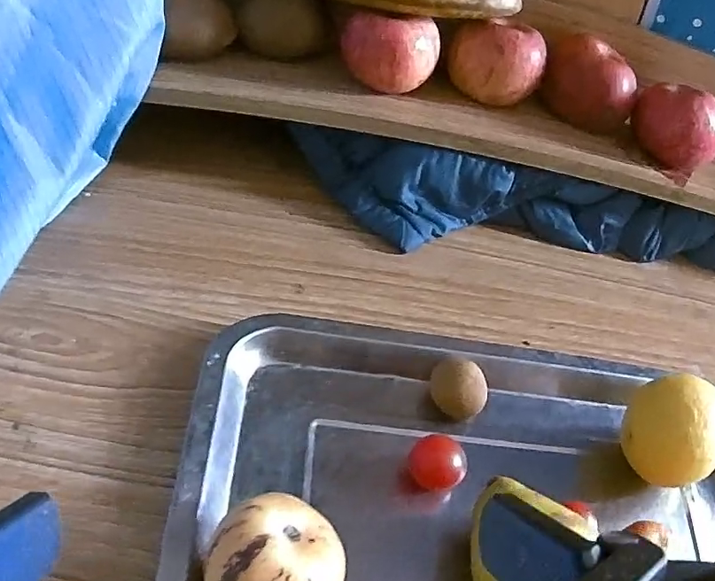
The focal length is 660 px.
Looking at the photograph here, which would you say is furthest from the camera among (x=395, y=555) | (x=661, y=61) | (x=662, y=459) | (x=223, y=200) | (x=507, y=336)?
(x=661, y=61)

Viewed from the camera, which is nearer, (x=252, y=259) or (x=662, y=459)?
(x=662, y=459)

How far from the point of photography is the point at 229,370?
292 millimetres

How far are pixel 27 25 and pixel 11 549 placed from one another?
11.48 inches

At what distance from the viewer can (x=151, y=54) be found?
1.176 feet

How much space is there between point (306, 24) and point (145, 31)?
0.365ft

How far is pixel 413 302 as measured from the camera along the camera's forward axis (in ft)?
1.206

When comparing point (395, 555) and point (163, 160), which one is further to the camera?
point (163, 160)

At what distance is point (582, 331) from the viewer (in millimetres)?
379

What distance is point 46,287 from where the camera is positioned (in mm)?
323

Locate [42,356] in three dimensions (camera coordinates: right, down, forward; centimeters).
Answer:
(-15.2, 3.1, 29.1)

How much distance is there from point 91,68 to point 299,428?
0.706ft

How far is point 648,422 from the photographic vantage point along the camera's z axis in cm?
28.9

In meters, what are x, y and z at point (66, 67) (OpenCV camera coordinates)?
(-0.149, -0.121, 0.308)

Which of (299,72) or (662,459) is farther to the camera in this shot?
(299,72)

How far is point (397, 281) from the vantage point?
378 millimetres

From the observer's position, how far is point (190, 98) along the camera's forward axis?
14.95 inches

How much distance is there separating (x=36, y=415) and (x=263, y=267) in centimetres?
15.2

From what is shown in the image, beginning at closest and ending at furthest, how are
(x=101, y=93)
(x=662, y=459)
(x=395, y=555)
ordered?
(x=395, y=555) < (x=662, y=459) < (x=101, y=93)

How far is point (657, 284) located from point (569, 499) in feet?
0.684

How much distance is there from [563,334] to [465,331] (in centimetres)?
6.3

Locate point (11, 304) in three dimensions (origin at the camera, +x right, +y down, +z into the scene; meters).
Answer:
(-0.180, 0.005, 0.310)

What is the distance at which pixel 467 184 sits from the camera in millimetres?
408
